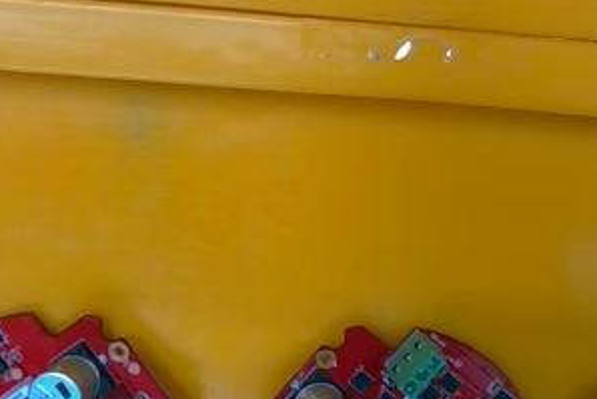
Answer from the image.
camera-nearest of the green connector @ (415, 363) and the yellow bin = yellow bin
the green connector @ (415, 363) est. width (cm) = 1.8
